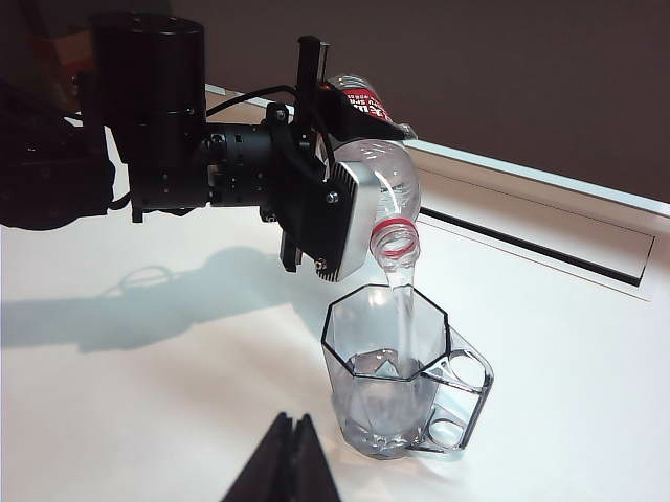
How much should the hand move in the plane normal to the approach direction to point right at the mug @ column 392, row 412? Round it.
1 inch to the right, 6 inches down

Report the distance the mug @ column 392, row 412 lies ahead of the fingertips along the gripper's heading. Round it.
5 inches

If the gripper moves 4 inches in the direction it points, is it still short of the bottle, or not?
Yes

